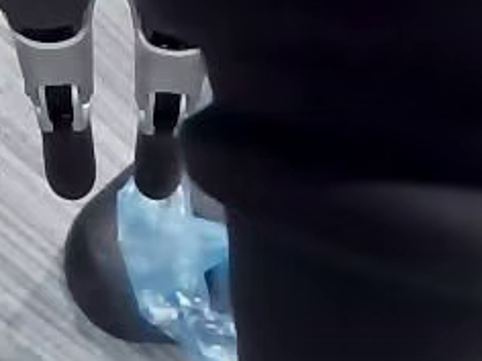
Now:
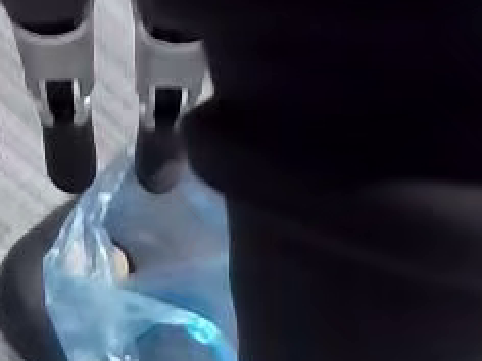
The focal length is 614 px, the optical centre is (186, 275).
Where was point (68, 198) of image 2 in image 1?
hidden
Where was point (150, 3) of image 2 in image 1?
on the gripper
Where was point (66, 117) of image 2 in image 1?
on the gripper
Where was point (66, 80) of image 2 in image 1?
on the gripper
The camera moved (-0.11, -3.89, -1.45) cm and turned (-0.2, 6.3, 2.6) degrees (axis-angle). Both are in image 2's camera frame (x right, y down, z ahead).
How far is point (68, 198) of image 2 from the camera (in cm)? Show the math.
Same point in image 1: hidden, so can't triangulate
Depth ≈ 68.4 cm
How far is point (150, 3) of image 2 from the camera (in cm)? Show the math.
Same point in image 1: it moves with the camera, so can't triangulate
Depth ≈ 6.5 cm
